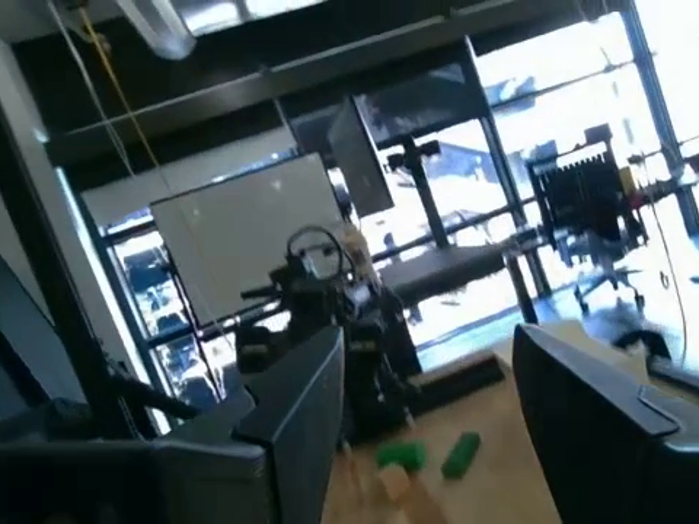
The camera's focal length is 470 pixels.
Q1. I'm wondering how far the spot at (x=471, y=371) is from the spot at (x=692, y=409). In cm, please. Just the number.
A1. 79.6

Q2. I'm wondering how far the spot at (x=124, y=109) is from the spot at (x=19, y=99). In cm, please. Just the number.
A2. 59.4

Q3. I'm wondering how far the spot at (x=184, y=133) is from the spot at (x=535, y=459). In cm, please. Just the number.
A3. 333.0

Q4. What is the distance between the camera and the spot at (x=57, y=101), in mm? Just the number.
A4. 3229

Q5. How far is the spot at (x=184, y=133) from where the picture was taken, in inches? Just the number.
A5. 132.4

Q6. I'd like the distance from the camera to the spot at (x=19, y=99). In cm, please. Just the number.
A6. 312.0

